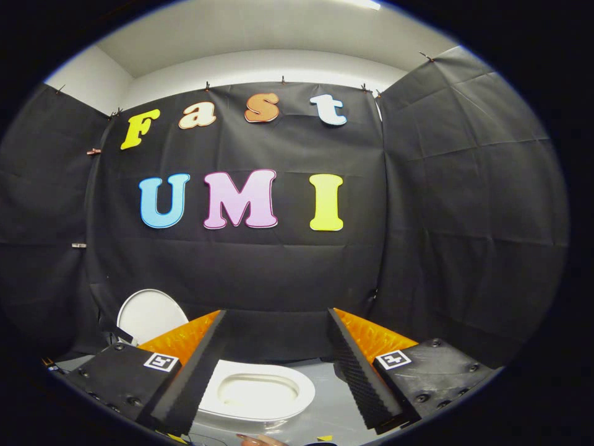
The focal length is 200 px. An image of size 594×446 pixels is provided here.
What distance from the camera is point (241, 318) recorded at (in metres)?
0.855

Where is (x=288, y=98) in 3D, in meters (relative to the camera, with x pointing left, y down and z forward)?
(0.029, -0.865, 1.004)

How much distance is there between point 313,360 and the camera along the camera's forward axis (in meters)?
0.954

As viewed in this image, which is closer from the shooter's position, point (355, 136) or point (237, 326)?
point (237, 326)

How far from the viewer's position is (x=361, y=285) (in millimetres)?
955

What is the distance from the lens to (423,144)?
0.746 metres

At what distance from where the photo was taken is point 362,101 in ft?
3.406

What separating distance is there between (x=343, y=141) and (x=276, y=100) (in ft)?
1.622

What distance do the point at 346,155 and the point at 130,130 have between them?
139.6 cm

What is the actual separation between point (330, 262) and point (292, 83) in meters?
1.280

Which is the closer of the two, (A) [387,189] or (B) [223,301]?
(B) [223,301]

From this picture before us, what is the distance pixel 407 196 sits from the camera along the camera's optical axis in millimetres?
869

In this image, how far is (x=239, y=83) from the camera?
991 mm

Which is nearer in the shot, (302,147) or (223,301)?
(223,301)

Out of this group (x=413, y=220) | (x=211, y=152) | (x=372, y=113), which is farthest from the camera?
(x=372, y=113)

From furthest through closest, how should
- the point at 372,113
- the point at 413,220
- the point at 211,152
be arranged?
the point at 372,113
the point at 211,152
the point at 413,220

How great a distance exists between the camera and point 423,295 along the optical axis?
0.698 metres

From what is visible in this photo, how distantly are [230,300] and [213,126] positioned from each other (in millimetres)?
1056

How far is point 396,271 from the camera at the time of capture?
0.881 metres

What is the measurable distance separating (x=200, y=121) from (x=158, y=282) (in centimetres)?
104.9

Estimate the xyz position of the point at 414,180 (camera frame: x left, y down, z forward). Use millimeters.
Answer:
(-556, -231, 820)

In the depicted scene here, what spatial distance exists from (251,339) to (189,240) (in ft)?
2.146

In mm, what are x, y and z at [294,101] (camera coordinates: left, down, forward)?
(-6, -832, 1004)
